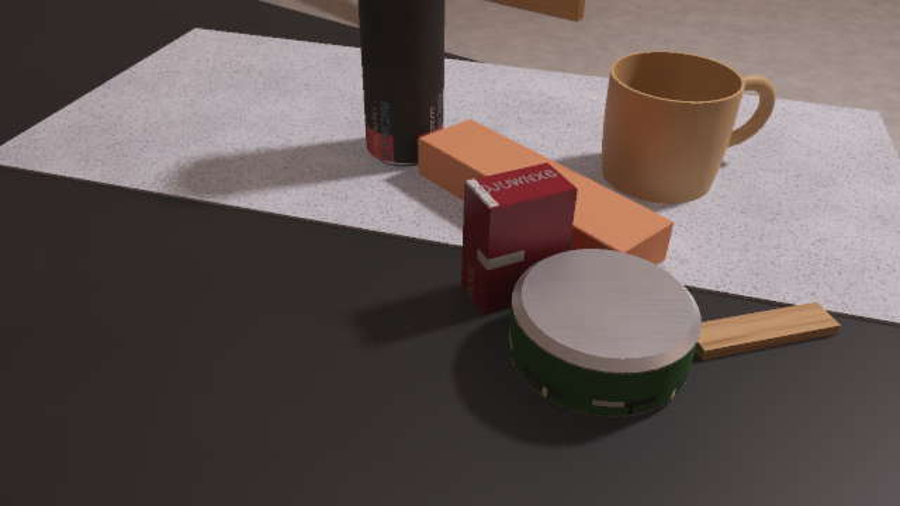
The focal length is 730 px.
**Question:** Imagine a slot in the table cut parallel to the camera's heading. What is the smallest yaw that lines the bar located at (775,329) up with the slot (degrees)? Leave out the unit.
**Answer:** 75

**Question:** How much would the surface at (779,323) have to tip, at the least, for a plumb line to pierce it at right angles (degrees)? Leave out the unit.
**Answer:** 0

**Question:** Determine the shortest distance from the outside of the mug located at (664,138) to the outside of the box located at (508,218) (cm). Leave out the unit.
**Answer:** 9.2

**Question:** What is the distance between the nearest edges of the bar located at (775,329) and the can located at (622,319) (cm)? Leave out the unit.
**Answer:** 0.5

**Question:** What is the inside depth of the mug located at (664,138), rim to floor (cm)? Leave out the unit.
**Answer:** 6.7

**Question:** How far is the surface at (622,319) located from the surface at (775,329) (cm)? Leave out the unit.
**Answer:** 9.3

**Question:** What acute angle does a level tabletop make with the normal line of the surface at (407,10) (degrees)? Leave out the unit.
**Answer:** 0

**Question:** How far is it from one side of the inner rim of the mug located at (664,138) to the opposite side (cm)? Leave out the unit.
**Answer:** 7.6

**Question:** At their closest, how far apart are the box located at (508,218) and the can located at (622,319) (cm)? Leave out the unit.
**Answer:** 0.4

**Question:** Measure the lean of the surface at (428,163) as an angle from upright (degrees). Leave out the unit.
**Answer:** 0

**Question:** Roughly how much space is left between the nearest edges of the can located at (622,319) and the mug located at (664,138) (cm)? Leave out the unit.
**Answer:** 10.1

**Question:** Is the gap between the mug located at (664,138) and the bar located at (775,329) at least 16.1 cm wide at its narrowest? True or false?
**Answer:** false

